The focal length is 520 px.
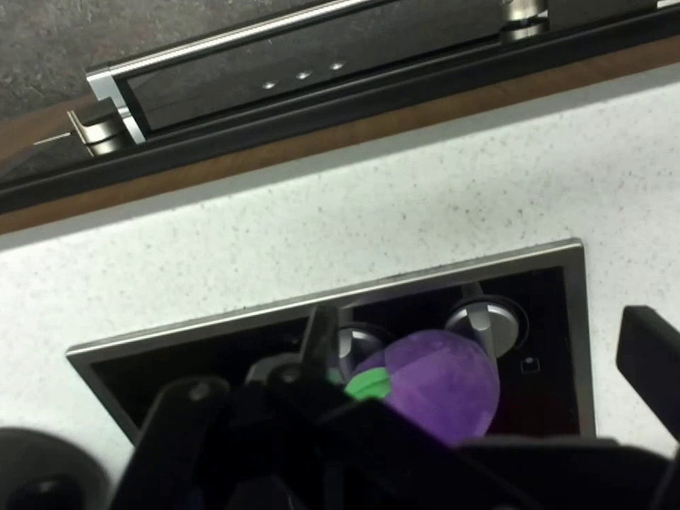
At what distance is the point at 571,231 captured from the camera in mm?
254

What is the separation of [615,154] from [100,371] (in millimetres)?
306

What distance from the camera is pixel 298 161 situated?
0.264 meters

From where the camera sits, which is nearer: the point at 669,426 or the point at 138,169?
the point at 669,426

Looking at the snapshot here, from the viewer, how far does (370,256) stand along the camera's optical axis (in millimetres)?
270

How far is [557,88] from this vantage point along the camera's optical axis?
0.306 m

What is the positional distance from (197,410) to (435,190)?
17.3cm

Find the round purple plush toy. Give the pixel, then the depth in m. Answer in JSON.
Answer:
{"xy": [445, 383], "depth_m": 0.235}

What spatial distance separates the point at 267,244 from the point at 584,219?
160 millimetres

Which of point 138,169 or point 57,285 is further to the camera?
point 138,169

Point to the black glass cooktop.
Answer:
(168, 361)

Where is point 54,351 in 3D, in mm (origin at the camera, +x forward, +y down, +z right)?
(320, 57, -168)

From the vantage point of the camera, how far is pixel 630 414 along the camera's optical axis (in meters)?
0.324

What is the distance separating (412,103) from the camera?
36.5 cm

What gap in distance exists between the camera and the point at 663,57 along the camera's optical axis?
29.1 centimetres

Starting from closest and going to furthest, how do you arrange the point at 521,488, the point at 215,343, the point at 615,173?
the point at 521,488, the point at 615,173, the point at 215,343

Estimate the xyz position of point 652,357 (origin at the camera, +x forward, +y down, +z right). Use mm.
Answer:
(133, 27, 83)

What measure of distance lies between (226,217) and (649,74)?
210 millimetres

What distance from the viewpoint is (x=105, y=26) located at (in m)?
1.100
